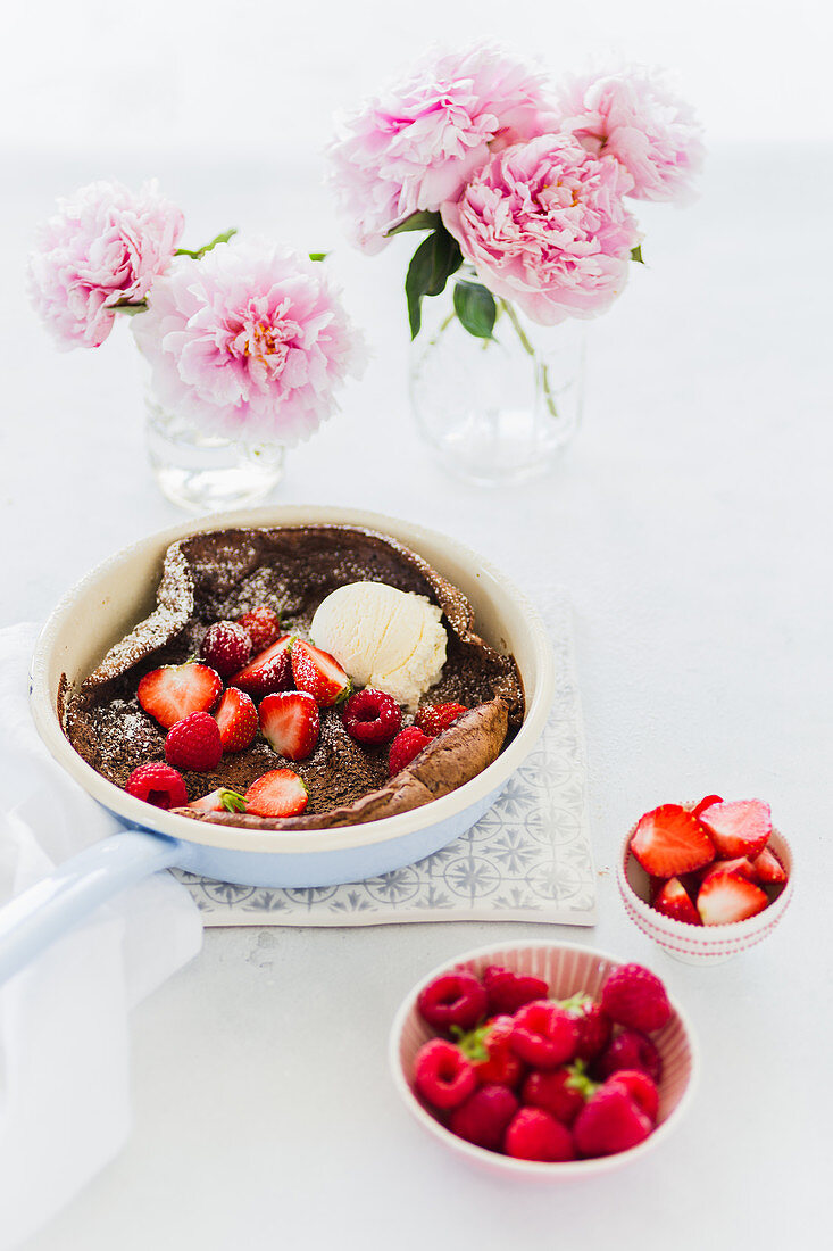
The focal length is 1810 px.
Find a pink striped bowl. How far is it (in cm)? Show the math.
Location: (563, 985)
Endpoints: (390, 1029), (696, 1077)
Span in the image = √((696 − 390)² + (1077 − 1029)²) = 310 px
Physical span ≈ 11.5 cm
Distance from the camera = focal length × physical span / span in the image = 1810 × 11.5 / 310 = 67.1 cm
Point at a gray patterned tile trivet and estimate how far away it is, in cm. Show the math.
Location: (481, 860)
Endpoints: (207, 924), (585, 785)
Span in the image = √((585 − 207)² + (924 − 785)²) = 403 px
Physical span ≈ 17.4 cm
Distance from the camera = focal length × physical span / span in the image = 1810 × 17.4 / 403 = 78.1 cm
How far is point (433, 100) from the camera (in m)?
0.794
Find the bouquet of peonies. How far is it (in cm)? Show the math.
Location: (511, 180)
Endpoints: (336, 190), (697, 171)
Span in the image = √((697 − 336)² + (190 − 171)²) = 361 px
Physical span ≈ 16.4 cm
Distance from the camera = focal length × physical span / span in the image = 1810 × 16.4 / 361 = 82.2 cm
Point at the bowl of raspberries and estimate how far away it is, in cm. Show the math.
Location: (544, 1060)
Endpoints: (392, 1045), (694, 1073)
Span in the image = √((694 − 392)² + (1073 − 1045)²) = 303 px
Physical span ≈ 11.2 cm
Distance from the camera = focal length × physical span / span in the image = 1810 × 11.2 / 303 = 66.9 cm
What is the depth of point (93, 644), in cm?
83.8
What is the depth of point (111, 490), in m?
1.035
